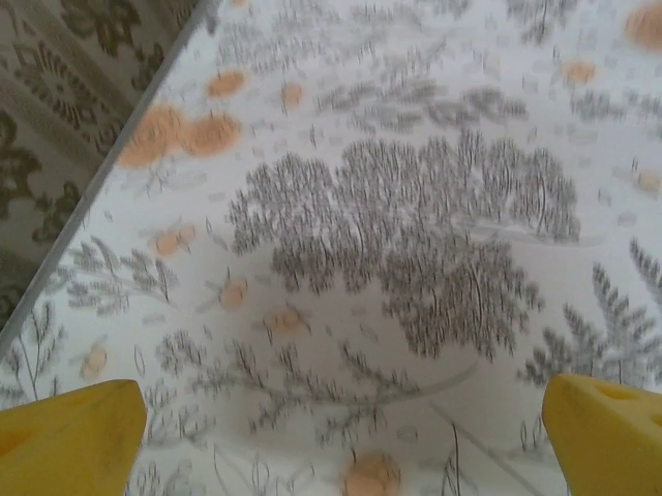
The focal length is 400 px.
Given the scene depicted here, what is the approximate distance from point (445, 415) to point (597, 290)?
7.4 centimetres

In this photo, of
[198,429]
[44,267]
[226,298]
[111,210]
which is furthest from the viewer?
[44,267]

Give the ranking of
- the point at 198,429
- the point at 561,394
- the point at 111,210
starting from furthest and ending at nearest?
the point at 111,210
the point at 198,429
the point at 561,394

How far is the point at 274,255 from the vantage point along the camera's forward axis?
18.4 cm

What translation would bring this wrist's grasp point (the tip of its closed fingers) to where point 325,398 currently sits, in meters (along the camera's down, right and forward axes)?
(0.022, -0.005, 0.059)

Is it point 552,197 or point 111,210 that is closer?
point 552,197

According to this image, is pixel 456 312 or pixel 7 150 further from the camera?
pixel 7 150

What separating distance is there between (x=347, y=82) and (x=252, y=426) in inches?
7.03

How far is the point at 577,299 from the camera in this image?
0.490ft

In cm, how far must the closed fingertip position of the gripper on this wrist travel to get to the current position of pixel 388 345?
6.6

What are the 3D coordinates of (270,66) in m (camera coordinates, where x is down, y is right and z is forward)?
(-0.109, -0.038, 0.241)

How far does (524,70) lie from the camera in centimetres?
20.1

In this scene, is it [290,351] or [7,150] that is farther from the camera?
[7,150]

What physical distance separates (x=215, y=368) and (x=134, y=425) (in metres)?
0.076

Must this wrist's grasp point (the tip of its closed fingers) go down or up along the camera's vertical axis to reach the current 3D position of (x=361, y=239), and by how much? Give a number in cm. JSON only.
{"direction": "up", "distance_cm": 3.9}

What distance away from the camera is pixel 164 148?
0.751 ft

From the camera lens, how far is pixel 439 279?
0.164 metres

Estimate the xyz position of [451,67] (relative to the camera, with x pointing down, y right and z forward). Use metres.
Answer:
(-0.096, 0.062, 0.212)

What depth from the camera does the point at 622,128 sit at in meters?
0.176

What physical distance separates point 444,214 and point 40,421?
0.499ft

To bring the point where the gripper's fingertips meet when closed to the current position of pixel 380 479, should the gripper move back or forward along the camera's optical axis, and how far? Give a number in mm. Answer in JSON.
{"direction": "forward", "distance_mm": 43}

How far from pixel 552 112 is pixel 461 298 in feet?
0.337

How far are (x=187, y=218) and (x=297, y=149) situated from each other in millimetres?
66

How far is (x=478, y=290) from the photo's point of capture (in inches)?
6.24

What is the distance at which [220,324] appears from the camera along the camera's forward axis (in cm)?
17.5

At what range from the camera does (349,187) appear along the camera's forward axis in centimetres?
19.2

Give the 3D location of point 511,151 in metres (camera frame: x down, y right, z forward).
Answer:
(-0.044, 0.081, 0.183)
